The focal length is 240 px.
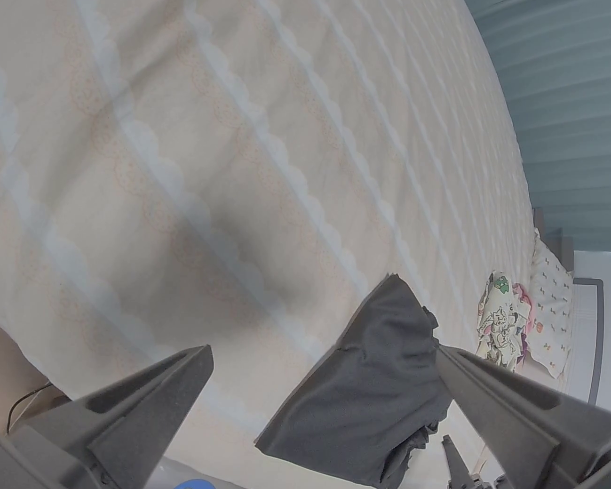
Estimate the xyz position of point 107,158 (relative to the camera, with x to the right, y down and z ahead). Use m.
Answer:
(-0.115, -0.048, 0.114)

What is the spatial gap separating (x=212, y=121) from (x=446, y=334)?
432mm

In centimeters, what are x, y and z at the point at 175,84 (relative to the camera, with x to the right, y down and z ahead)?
(-8.8, -10.4, 13.2)

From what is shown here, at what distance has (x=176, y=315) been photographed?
5.55 inches

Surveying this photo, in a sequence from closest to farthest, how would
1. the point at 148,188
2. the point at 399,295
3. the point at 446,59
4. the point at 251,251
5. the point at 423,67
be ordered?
the point at 148,188, the point at 251,251, the point at 399,295, the point at 423,67, the point at 446,59

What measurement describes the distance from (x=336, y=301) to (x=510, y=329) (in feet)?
1.728

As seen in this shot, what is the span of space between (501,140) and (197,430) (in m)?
0.992

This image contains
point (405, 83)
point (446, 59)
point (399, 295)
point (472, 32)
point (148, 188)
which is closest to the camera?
point (148, 188)

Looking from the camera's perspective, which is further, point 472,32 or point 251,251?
point 472,32

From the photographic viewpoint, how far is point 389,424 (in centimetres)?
25.1

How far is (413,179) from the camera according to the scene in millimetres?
287

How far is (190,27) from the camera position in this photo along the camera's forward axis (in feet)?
0.424

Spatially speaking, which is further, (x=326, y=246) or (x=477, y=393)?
(x=326, y=246)

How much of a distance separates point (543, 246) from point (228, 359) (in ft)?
5.376

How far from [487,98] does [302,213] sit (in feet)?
2.553

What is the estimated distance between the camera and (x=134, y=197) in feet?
0.412

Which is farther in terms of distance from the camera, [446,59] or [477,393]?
[446,59]

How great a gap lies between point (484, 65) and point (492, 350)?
929 millimetres

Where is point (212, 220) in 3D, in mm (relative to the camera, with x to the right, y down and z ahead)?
(-61, -15, 154)

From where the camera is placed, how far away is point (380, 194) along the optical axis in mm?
249

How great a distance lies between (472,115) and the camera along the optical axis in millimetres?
439

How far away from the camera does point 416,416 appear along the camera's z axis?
10.81 inches

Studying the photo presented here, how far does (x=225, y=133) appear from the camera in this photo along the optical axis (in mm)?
155
